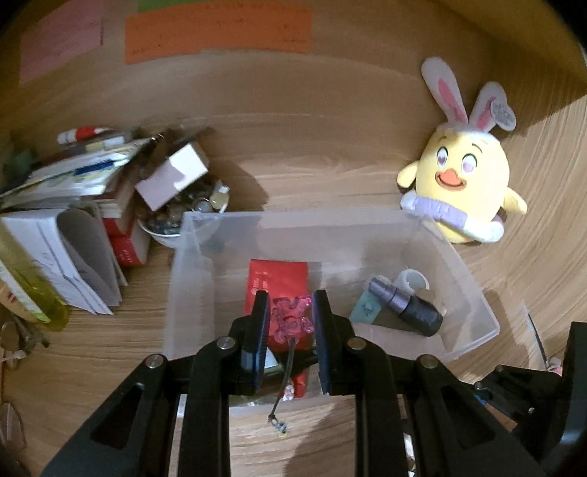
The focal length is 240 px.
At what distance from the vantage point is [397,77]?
0.249 meters

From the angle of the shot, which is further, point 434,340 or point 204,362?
point 434,340

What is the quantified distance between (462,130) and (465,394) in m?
0.332

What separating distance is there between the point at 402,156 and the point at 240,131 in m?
0.259

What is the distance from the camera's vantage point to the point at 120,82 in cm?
16.8

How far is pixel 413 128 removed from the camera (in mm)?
314

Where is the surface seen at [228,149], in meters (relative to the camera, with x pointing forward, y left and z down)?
(0.275, 0.080, -0.110)

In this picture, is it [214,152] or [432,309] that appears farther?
[214,152]

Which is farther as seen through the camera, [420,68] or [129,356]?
[420,68]

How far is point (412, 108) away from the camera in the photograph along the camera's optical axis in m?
0.287

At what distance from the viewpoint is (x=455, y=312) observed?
7.69 inches

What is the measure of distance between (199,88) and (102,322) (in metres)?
0.275

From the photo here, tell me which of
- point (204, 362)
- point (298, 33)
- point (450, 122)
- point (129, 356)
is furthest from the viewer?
point (450, 122)

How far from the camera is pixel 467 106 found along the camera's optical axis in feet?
0.850

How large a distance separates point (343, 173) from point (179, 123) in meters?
0.241

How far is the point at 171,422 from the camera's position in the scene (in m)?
0.048

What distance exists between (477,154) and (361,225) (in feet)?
0.648

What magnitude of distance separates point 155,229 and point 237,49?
0.211 meters

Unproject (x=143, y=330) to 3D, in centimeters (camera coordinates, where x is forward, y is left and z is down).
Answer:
(18.7, 14.7, 9.1)

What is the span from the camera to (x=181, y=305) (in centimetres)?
14.4

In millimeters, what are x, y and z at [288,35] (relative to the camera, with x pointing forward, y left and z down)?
(191, 5, -223)

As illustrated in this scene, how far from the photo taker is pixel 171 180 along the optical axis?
204mm

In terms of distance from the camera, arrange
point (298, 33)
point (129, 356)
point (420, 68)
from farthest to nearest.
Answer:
point (420, 68) → point (298, 33) → point (129, 356)
